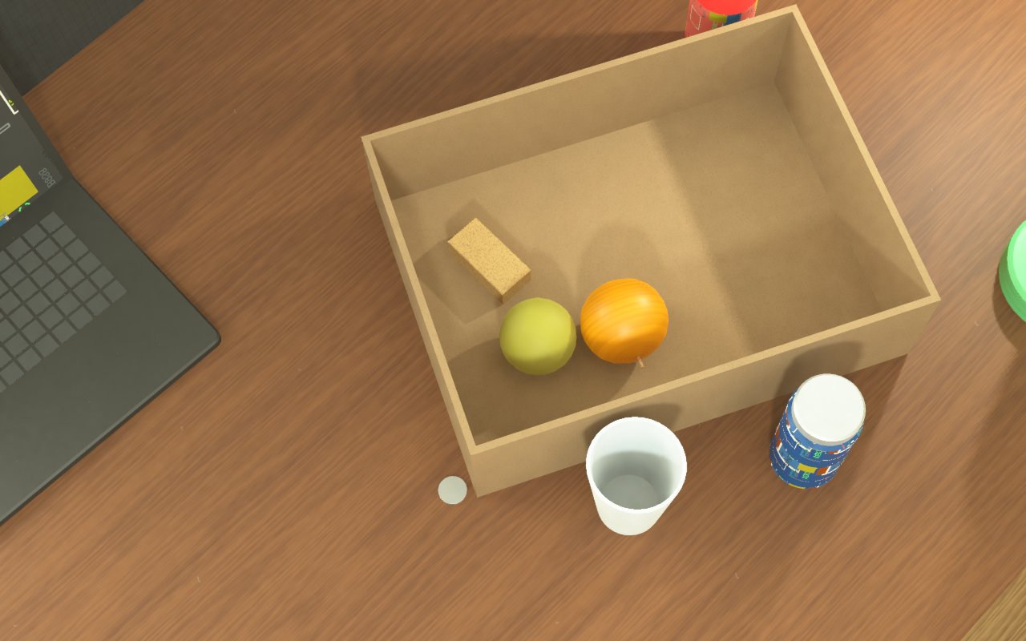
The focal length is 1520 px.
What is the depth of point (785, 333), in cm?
134.1
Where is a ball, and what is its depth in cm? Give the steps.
Position in the image: (538, 336)
Opposite edges: (499, 336), (575, 336)
Apparent span = 575 - 499 = 76 px
True span ≈ 6.5 cm
Depth = focal length × true span / apparent span = 1520 × 6.5 / 76 = 130.0 cm
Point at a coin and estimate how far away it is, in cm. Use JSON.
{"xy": [452, 489], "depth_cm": 129.4}
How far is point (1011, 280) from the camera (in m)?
1.33
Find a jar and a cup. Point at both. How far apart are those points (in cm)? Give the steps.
Jar: pixel (817, 431), depth ≈ 117.2 cm
Cup: pixel (635, 473), depth ≈ 128.9 cm
Difference across the image ≈ 13.8 cm
Depth difference = 128.9 - 117.2 = 11.7 cm
Distance = √(difference across the image² + depth difference²) = √(13.8² + 11.7²) = 18.1 cm
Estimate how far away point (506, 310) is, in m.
1.35
